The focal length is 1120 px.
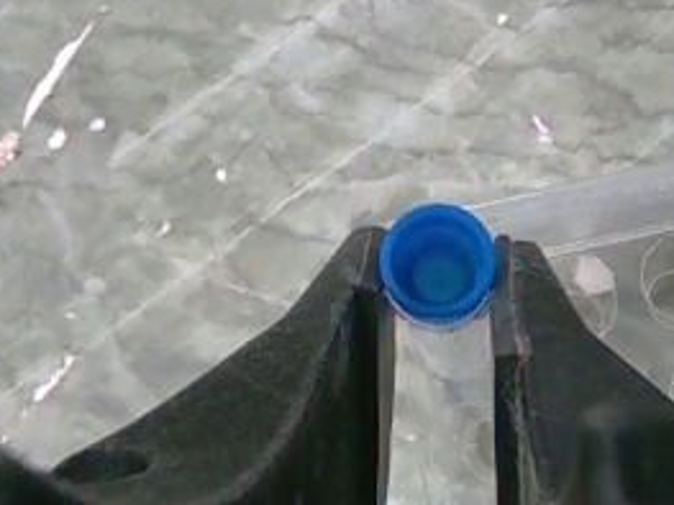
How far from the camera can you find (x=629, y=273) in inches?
8.03

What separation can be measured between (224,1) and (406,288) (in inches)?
4.91

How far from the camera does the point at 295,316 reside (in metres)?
0.119

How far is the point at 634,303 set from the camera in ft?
0.665

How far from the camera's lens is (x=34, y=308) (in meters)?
0.230

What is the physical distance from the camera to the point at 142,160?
230 millimetres

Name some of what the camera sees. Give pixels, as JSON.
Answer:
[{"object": "blue-capped clear tube", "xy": [439, 260]}]

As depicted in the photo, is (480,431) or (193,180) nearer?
(480,431)

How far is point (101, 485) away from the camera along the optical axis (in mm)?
77

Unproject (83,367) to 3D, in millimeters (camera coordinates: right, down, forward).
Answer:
(-48, 21, 226)

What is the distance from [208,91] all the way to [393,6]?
4.1 centimetres

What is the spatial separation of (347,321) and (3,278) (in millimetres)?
134

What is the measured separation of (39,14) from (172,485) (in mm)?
186

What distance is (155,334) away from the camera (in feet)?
0.734

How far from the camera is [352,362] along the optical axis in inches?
4.31

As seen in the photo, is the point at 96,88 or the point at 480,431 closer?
the point at 480,431

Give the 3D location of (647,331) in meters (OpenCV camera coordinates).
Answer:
(0.057, 0.015, 0.202)
